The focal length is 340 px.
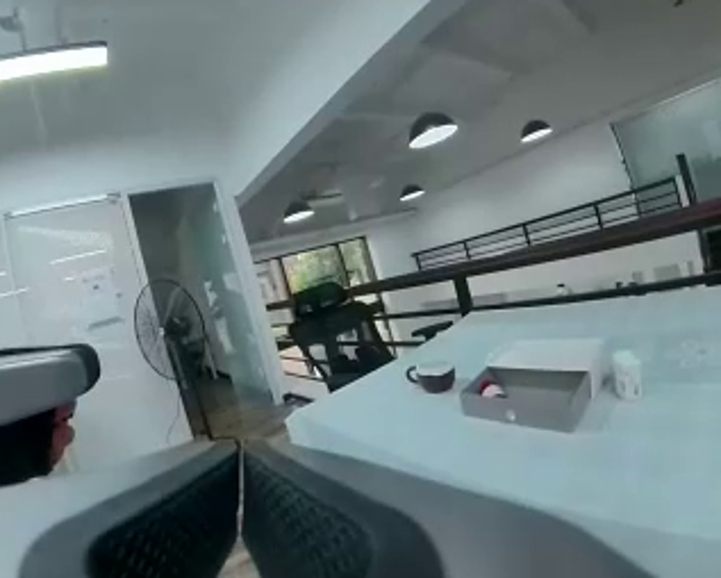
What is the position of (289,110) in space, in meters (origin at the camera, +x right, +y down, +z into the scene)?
(-0.456, -1.327, 2.322)

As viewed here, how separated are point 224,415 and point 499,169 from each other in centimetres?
683.2

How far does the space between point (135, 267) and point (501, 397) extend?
2871 millimetres

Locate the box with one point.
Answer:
[528,399]

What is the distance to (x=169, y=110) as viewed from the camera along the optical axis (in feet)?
9.316

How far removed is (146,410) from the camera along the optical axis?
8.023 ft

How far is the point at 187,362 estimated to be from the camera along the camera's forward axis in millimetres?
2375

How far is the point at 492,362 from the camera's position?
85.5 cm

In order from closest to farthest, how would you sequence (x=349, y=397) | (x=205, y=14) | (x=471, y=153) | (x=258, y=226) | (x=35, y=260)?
1. (x=349, y=397)
2. (x=35, y=260)
3. (x=205, y=14)
4. (x=258, y=226)
5. (x=471, y=153)

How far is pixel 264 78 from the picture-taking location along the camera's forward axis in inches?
96.79

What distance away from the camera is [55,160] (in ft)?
6.917

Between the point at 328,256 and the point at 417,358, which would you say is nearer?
the point at 417,358

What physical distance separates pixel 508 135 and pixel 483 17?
9.208ft

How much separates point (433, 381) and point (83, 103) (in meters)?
3.734

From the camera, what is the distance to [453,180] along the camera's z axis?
24.694 feet

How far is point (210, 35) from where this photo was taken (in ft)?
8.399

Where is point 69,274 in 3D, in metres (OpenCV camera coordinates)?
(-2.362, -0.095, 2.130)

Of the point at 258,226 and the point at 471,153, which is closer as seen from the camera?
the point at 258,226
